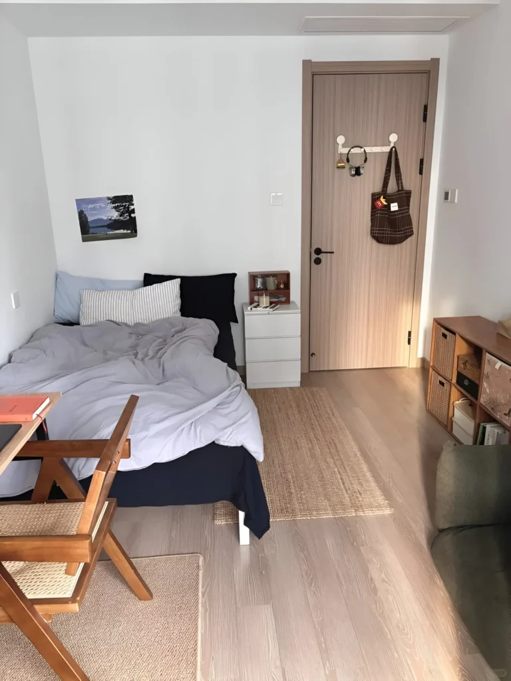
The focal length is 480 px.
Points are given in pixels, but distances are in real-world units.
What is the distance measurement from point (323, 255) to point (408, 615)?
2.57m

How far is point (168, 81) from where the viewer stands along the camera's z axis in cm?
328

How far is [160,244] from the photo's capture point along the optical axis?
3580 millimetres

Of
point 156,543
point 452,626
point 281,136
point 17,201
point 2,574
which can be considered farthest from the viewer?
point 281,136

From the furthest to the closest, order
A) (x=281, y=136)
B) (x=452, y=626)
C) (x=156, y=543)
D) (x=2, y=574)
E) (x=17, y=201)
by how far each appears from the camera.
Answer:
(x=281, y=136), (x=17, y=201), (x=156, y=543), (x=452, y=626), (x=2, y=574)

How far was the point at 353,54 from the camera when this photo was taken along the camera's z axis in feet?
10.9

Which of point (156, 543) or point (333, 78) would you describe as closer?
point (156, 543)

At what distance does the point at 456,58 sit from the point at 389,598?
3.32 metres

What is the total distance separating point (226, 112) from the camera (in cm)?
337

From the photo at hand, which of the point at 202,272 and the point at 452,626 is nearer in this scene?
the point at 452,626

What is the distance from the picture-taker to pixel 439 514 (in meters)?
1.97

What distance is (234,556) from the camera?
1.97 m

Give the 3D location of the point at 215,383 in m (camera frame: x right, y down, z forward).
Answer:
(-0.18, 0.19, 2.16)

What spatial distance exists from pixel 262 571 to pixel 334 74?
3.16 meters

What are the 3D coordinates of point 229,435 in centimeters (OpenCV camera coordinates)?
(-10, 37, 191)

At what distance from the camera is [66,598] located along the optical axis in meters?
1.26

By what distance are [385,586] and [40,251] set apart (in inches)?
111

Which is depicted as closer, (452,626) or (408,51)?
(452,626)

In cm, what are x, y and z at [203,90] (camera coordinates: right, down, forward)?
(-36, -172, 331)

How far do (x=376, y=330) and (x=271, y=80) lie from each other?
1989 millimetres

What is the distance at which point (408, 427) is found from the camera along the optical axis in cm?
300

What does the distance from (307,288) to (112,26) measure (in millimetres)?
2132

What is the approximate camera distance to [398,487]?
7.88ft
